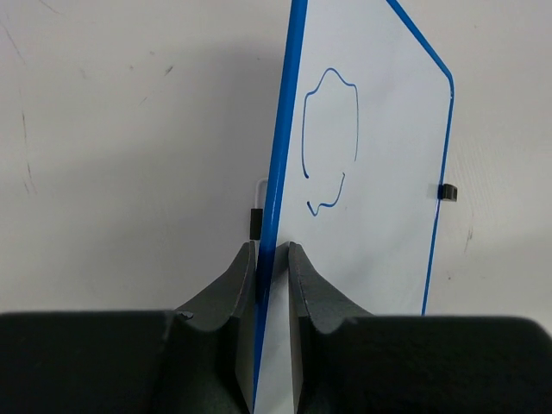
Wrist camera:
**Which lies at the greater depth: the spot at pixel [440, 294] or the spot at pixel [375, 21]?**
spot at pixel [440, 294]

**In this image, which is closer: the spot at pixel [420, 398] or the spot at pixel [143, 45]?**
spot at pixel [420, 398]

**need distance the spot at pixel [509, 291] to the spot at pixel [420, 398]
[centimeters] Digits only.**
39.1

**Find the distance between the spot at pixel [114, 178] and the camera. [centimeters] Digits only.**
27.0

**From the camera, how far is the spot at pixel [447, 398] in centimeters? Digits only.**
2.9

**distance camera the spot at pixel [509, 291]
[centimeters] Digits only.**
34.3

**If you stretched a string from the spot at pixel [375, 21] straight to the spot at pixel [143, 45], how long would it be in centimeters? Digits only.**
18.9

